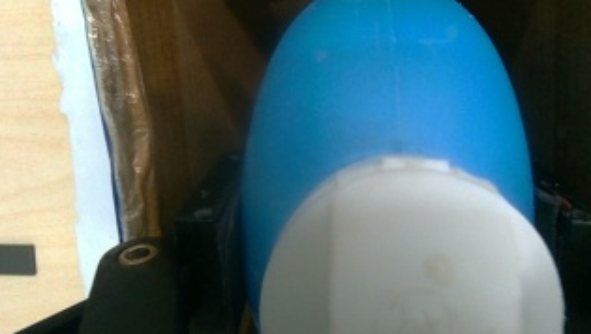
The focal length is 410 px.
Query: I need the actual distance from the surface at [57, 295] to the surface at [205, 106], not the on-screen one.
Result: 10.5 inches
Query: Along the viewing direction, how far away is the surface at [57, 295]?
Result: 11.7 inches
Query: Less than 5.1 inches between the lens and the surface at [426, 119]? Answer yes or no.
Result: yes
Query: How far does the surface at [539, 8] sit from the surface at [151, 192]?
Result: 4.0 inches
